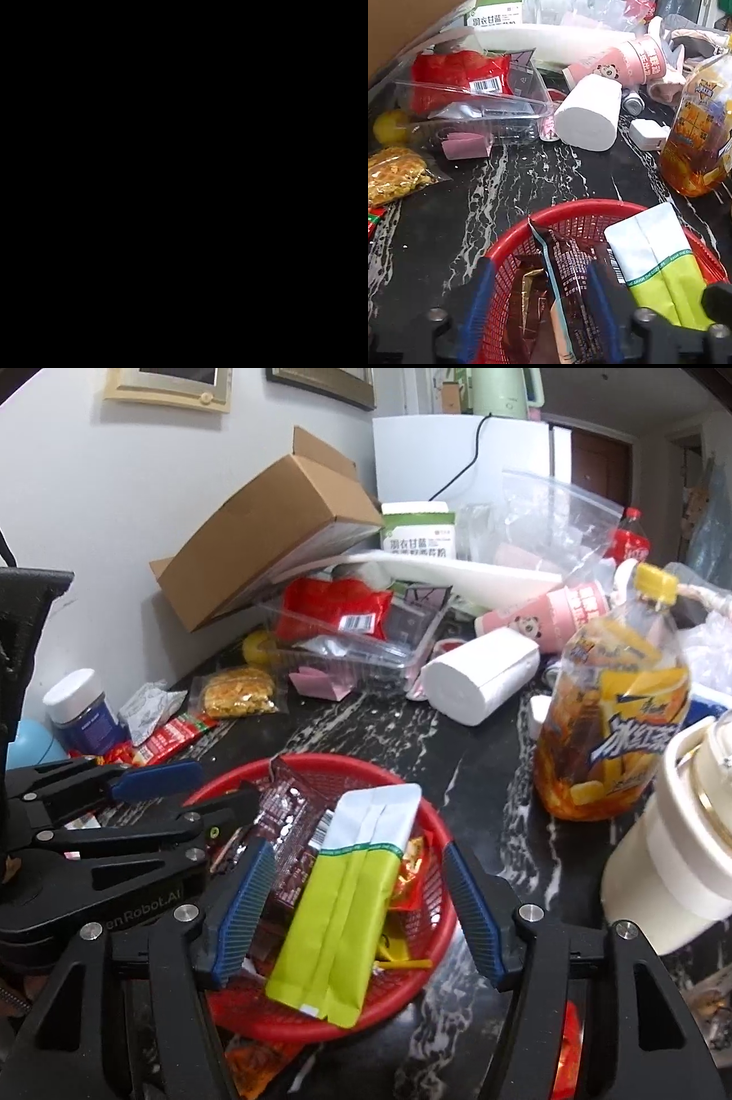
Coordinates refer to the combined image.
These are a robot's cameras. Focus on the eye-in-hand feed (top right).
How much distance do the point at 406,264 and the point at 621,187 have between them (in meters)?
0.24

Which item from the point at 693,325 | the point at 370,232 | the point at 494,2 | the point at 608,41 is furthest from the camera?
the point at 494,2

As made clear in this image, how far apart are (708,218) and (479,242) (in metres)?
0.26

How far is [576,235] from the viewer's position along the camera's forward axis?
0.633ft

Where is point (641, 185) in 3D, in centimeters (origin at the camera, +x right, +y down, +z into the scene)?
(11.0, 0.3, 30.1)

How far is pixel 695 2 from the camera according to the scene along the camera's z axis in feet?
4.37

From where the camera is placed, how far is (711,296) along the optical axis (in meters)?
0.08

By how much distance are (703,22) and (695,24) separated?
117.3 centimetres

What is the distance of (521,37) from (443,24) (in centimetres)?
17.2

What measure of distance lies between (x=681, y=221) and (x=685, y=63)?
451 mm

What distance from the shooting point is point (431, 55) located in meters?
0.31

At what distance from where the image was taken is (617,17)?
0.44 m

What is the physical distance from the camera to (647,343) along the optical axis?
0.06 meters

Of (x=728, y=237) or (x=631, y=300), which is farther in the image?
(x=728, y=237)

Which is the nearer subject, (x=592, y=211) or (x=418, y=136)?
(x=592, y=211)

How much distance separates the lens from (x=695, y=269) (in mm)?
140

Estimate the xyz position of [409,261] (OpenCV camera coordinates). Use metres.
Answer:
(-0.125, 0.070, 0.201)

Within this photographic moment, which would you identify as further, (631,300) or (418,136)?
(418,136)

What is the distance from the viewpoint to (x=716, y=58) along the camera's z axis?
21.7 cm

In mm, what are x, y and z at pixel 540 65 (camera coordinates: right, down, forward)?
(-17, -236, 491)

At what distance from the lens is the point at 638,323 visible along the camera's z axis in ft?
0.23

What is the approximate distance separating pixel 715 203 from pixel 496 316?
11.53 inches

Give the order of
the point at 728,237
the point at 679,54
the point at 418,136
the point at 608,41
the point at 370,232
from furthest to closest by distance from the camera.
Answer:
the point at 679,54, the point at 608,41, the point at 418,136, the point at 728,237, the point at 370,232
